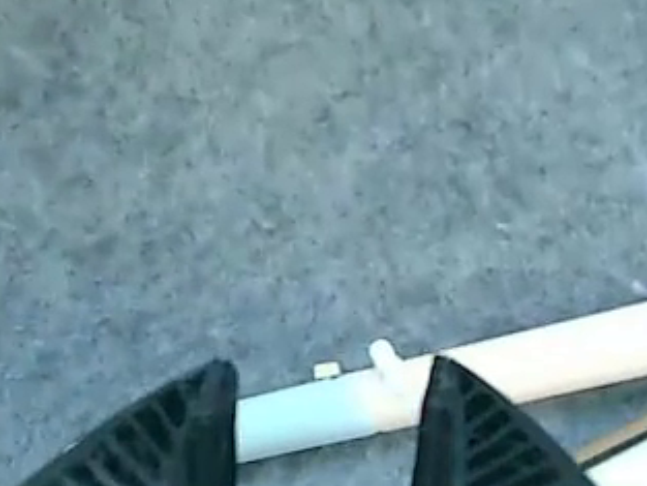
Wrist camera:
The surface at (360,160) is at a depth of 7.6 in.
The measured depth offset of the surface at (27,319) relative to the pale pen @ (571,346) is 2.2 in.
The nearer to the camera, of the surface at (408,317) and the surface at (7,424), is the surface at (408,317).
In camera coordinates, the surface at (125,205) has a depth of 8.4 in.
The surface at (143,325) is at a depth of 8.2 in.
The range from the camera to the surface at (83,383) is 8.3 in.
